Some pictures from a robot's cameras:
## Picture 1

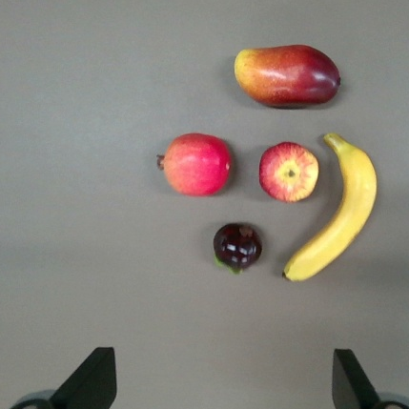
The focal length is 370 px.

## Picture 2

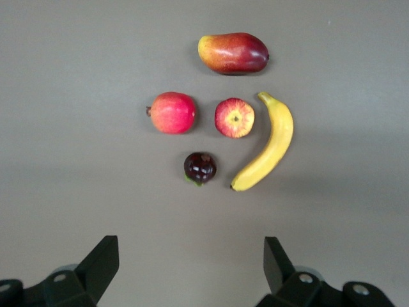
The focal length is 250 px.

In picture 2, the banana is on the right.
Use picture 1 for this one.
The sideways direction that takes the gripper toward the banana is right.
